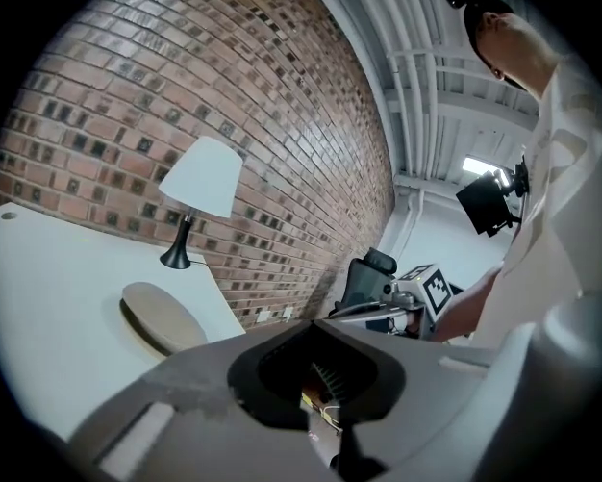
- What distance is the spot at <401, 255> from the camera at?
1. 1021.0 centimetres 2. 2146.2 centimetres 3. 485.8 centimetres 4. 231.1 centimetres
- 4.
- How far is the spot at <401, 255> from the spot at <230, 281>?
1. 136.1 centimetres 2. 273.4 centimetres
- 2.
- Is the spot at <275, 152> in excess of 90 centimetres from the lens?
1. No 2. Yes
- 1.
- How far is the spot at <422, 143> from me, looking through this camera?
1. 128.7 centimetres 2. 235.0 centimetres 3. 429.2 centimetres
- 1.
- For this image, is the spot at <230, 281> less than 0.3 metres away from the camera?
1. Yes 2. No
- 2.
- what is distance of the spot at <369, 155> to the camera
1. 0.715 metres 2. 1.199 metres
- 2.
